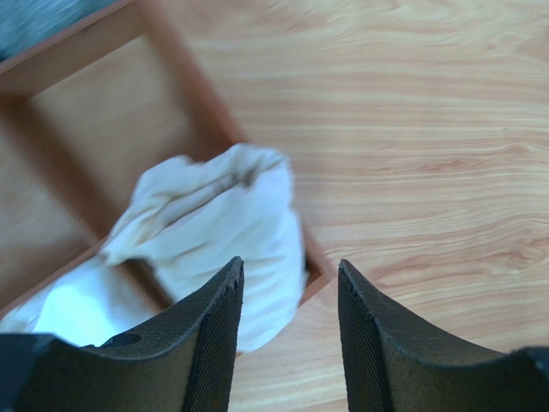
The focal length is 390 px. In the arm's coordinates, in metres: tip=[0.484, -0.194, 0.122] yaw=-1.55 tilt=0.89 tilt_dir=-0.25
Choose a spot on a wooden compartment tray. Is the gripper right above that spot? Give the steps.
Wooden compartment tray: pixel (83, 90)
Spot straight below the gripper: (264, 255)
Gap right in the picture ≈ -0.088 m
Gap up in the picture ≈ 0.087 m
Picture right, in the arm's axes = (cos(yaw), sin(yaw)) = (cos(-1.55), sin(-1.55)) = (0.021, -1.000)
Picture up, in the arm's axes = (-sin(yaw), cos(yaw)) = (1.000, 0.021)
Move = gap right * picture right + gap up * picture up = -0.088 * (0.021, -1.000) + 0.087 * (1.000, 0.021) = (0.085, 0.090) m
Target = tip + move = (0.484, -0.194) + (0.085, 0.090) = (0.569, -0.104) m
Length of the move = sqrt(0.085^2 + 0.090^2) = 0.124 m
Lined up (within 0.02 m)? 0.124 >= 0.02, so no
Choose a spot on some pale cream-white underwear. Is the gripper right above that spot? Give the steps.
Pale cream-white underwear: pixel (218, 220)
Spot straight below the gripper: (264, 255)
Gap right in the picture ≈ -0.022 m
Gap up in the picture ≈ 0.017 m
Picture right, in the arm's axes = (cos(yaw), sin(yaw)) = (cos(-1.55), sin(-1.55)) = (0.021, -1.000)
Picture up, in the arm's axes = (-sin(yaw), cos(yaw)) = (1.000, 0.021)
Move = gap right * picture right + gap up * picture up = -0.022 * (0.021, -1.000) + 0.017 * (1.000, 0.021) = (0.017, 0.022) m
Target = tip + move = (0.484, -0.194) + (0.017, 0.022) = (0.501, -0.172) m
Length of the move = sqrt(0.017^2 + 0.022^2) = 0.028 m
Lined up (within 0.02 m)? 0.028 >= 0.02, so no
